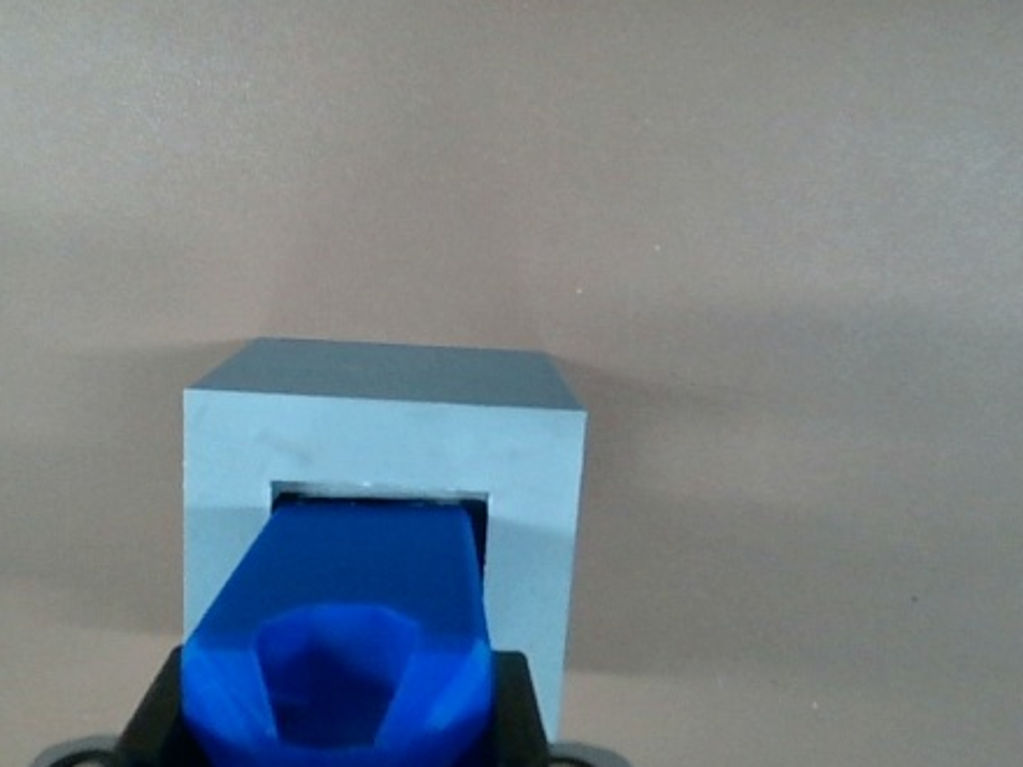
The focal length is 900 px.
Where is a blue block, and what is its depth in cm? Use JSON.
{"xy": [338, 658], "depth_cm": 14.3}
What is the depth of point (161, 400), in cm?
27.9
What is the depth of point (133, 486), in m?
0.285
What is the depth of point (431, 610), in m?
0.145
